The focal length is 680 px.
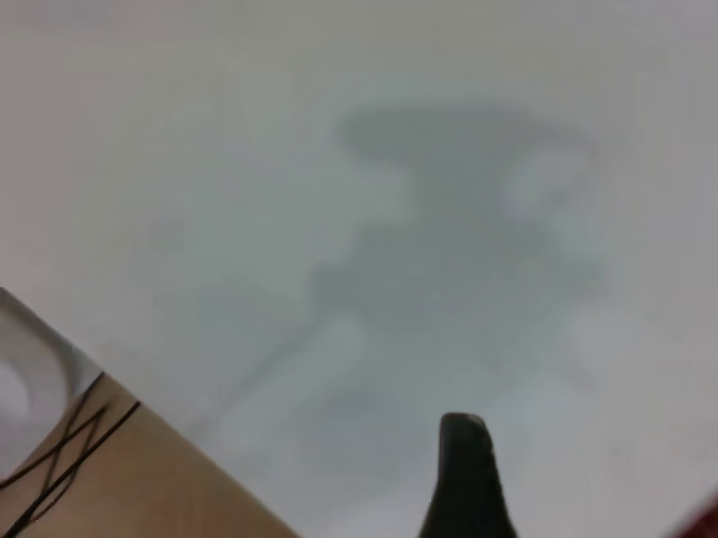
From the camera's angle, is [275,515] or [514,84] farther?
[275,515]

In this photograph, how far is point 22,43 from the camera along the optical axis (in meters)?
0.327

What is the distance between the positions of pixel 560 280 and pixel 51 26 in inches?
11.31

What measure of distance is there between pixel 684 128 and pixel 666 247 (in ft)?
0.207

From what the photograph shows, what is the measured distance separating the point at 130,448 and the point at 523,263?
0.803 ft

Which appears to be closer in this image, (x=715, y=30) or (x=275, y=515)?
(x=715, y=30)

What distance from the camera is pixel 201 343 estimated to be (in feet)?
1.211

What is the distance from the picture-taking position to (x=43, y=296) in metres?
0.358

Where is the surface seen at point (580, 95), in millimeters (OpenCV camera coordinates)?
(117, -92, 352)

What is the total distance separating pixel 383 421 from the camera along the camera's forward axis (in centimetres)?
38.8

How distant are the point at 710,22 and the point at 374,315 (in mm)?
228

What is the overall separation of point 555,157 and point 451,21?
0.088 meters

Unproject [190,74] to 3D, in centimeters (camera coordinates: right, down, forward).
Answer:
(-8.0, -9.8, 33.6)

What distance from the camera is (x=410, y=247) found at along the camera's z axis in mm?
364

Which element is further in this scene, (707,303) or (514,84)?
(707,303)

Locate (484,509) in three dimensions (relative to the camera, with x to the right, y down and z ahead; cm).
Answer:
(1.8, 3.2, 9.3)

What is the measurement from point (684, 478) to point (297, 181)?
0.937ft

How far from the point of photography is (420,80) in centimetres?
34.5

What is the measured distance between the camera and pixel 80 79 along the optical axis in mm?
333

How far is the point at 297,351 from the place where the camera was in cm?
37.4

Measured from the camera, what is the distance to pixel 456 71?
0.345 meters
